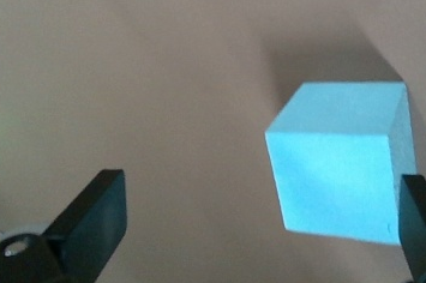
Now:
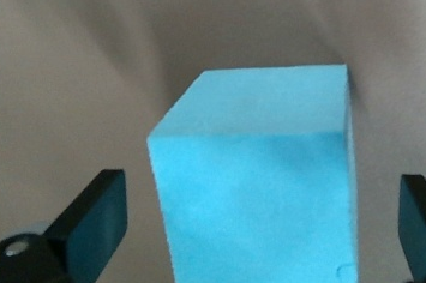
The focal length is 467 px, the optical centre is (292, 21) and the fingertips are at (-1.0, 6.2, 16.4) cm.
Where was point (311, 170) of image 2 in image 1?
[368, 159]
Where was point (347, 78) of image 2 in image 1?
[403, 93]
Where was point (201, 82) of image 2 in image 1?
[300, 92]
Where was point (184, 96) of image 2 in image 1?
[289, 103]
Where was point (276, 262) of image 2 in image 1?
[347, 217]
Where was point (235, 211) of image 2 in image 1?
[320, 183]
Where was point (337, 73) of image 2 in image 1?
[394, 90]
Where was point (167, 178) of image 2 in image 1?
[278, 158]
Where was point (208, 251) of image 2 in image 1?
[304, 207]
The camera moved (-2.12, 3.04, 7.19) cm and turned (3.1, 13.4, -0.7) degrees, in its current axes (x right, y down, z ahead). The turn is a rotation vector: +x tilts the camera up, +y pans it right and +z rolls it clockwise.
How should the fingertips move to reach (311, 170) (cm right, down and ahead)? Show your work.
Match in image 1: (368, 159)
Lens distortion: small
With the camera's turn undone = (368, 159) rotated by (-3.1, -13.4, 0.7) degrees = (257, 186)
Parallax in x = 257 − 311 = -54 px
Pixels from centre = 257 − 292 = -35 px
Depth = (focal length × move right − pixels from centre × move ahead) / parallax = (467 × (-2.12) − (-35) × 7.19) / (-54) = (-990.04 − (-251.65)) / (-54) = -738.39 / (-54) = 13.7 cm
Right of the camera = (x − centre x) × depth / focal length = (311 − 292) × 13.7 / 467 = 0.6 cm
Down from the camera = (y − centre y) × depth / focal length = (170 − 21) × 13.7 / 467 = 4.4 cm
Offset = (right, down, depth) − fingertips = (0.6, 4.4, 13.7) − (-1.0, 6.2, 16.4) = (1.6, -1.8, -2.7) cm
Between the fingers? no
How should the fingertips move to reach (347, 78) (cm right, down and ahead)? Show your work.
Match in image 1: (403, 93)
Lens distortion: small
With the camera's turn undone = (403, 93) rotated by (-3.1, -13.4, 0.7) degrees = (291, 118)
Parallax in x = 291 − 347 = -56 px
Pixels from centre = 291 − 292 = -1 px
Depth = (focal length × move right − pixels from centre × move ahead) / parallax = (467 × (-2.12) − (-1) × 7.19) / (-56) = (-990.04 − (-7.19)) / (-56) = -982.85 / (-56) = 17.6 cm
Right of the camera = (x − centre x) × depth / focal length = (347 − 292) × 17.6 / 467 = 2.1 cm
Down from the camera = (y − centre y) × depth / focal length = (78 − 21) × 17.6 / 467 = 2.1 cm
Offset = (right, down, depth) − fingertips = (2.1, 2.1, 17.6) − (-1.0, 6.2, 16.4) = (3.1, -4.1, 1.2) cm
Between the fingers? no
